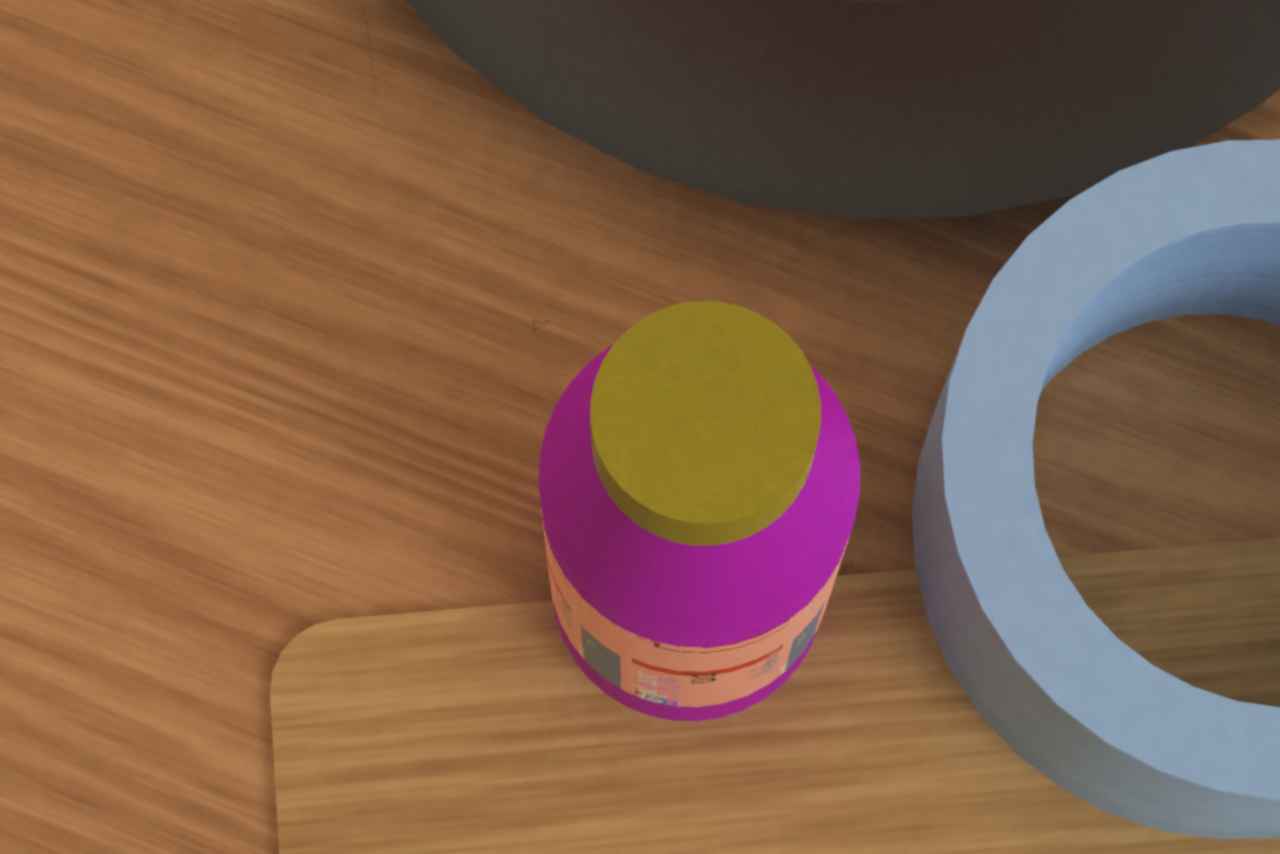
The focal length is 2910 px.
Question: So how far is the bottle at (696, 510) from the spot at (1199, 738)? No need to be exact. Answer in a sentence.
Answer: I'd say 0.10 metres.

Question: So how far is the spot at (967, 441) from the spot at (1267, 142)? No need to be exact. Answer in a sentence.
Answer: I'd say 0.07 metres.

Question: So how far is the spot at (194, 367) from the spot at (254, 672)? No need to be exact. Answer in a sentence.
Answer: I'd say 0.05 metres.

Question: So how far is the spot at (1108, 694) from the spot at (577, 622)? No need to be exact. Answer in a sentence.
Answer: I'd say 0.08 metres.

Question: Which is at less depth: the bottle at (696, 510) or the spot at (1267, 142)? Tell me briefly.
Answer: The bottle at (696, 510), I think.

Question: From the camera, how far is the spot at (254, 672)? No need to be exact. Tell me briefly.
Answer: About 0.48 metres.

